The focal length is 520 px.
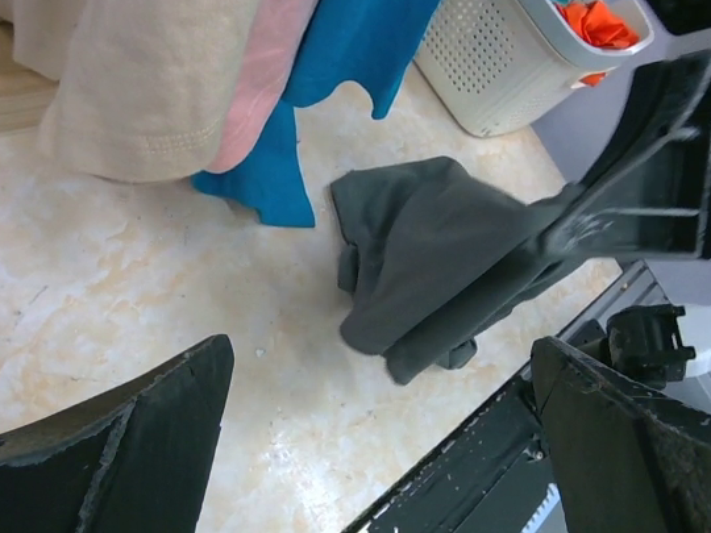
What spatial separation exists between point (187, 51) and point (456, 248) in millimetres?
158

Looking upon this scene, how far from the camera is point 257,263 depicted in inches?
19.00

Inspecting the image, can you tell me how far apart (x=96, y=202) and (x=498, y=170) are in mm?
518

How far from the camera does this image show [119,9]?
19.9cm

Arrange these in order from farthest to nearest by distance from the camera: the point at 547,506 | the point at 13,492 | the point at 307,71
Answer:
the point at 547,506
the point at 307,71
the point at 13,492

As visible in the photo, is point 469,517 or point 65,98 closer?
point 65,98

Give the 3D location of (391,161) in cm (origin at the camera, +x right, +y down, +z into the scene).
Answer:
(4.4, -12.7, 62.6)

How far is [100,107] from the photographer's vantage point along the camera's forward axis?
224mm

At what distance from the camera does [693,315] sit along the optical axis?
50.5 cm

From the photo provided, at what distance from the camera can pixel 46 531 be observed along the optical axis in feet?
0.228

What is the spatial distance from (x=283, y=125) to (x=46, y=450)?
487 mm

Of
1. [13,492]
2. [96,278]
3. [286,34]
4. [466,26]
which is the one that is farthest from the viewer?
[466,26]

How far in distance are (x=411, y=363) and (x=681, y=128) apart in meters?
0.192

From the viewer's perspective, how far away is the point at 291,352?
464mm

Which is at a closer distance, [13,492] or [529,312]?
[13,492]

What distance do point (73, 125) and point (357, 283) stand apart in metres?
0.309

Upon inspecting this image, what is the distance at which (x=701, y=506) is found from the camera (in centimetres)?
6.7

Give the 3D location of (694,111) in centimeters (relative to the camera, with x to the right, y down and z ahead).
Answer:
(16.2, -7.4, 23.9)

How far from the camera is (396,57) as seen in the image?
31.3 centimetres

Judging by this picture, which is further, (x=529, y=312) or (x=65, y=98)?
(x=529, y=312)

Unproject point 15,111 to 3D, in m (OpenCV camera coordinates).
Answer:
(-0.255, -0.117, 0.399)

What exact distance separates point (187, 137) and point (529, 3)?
0.495 meters

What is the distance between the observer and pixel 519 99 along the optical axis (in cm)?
65.4
